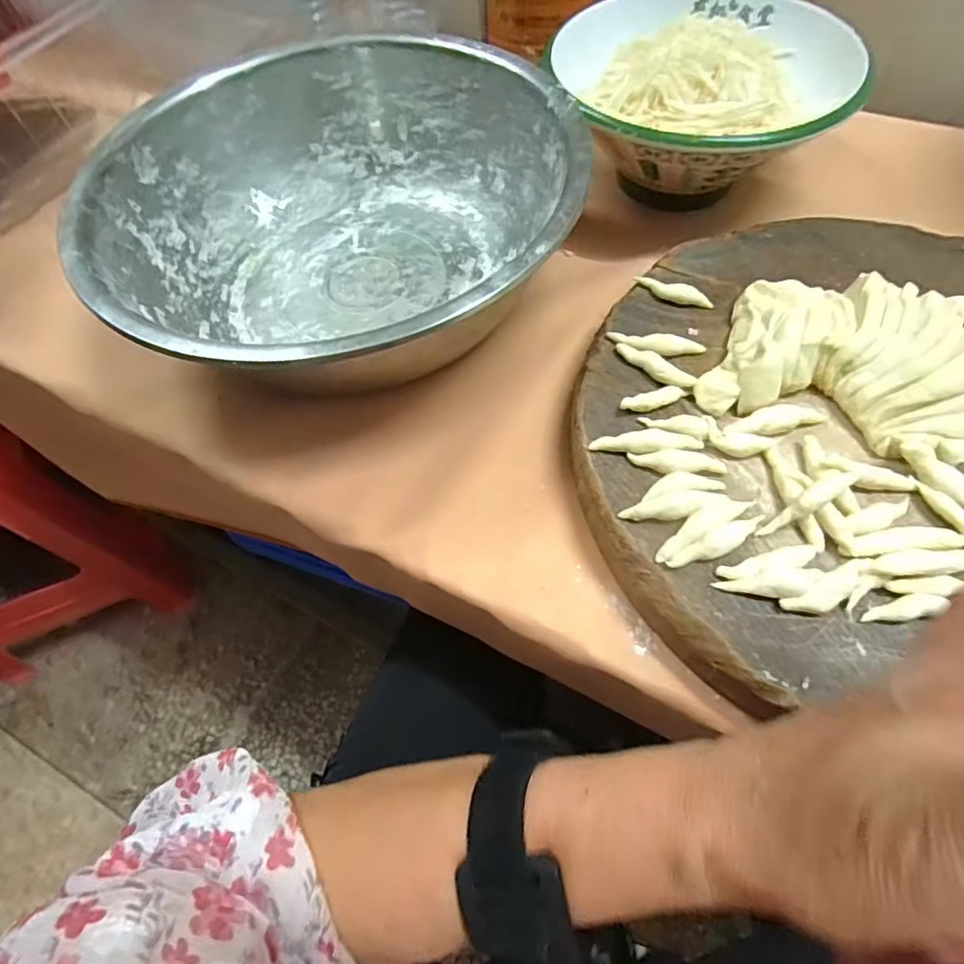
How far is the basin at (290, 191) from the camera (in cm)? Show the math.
Edges: (59, 211), (581, 211)
Physical size ≈ 38.3 cm
Size in pixels = 581 − 59 = 522 px
Focal length ≈ 570 px
Distance = focal length × physical size ÷ size in pixels = 570 × 38.3 ÷ 522 = 41.8 cm
